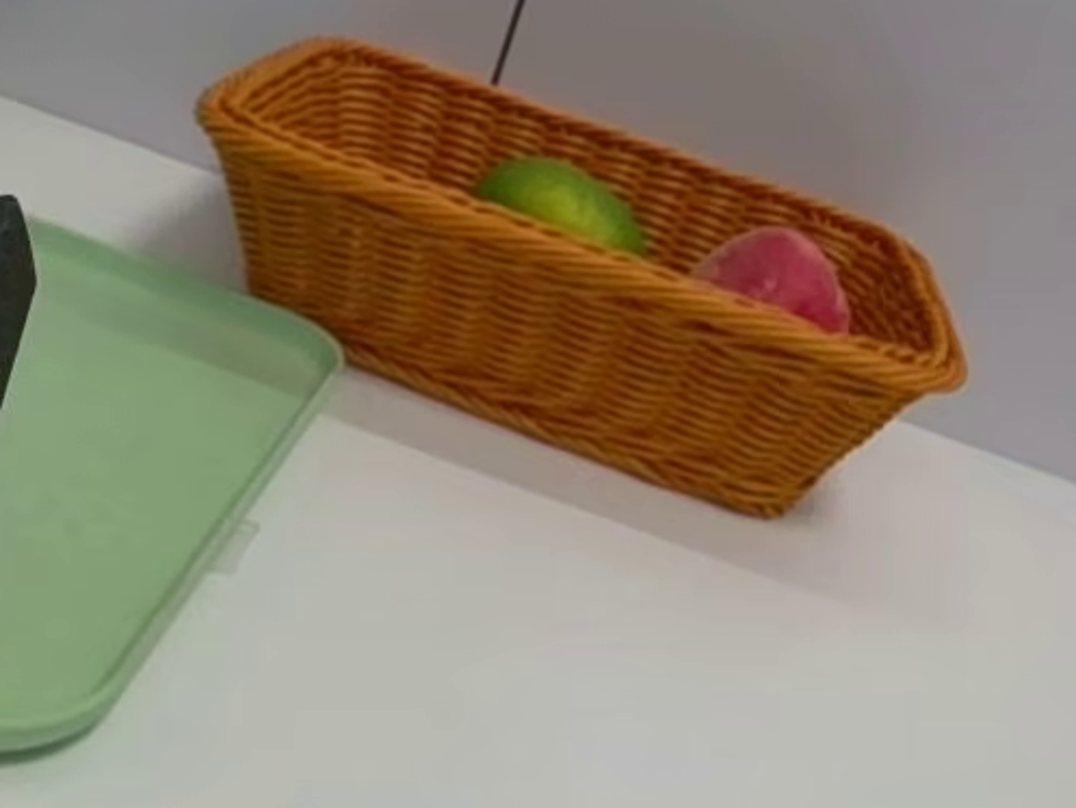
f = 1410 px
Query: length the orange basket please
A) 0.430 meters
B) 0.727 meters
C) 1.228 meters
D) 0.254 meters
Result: D
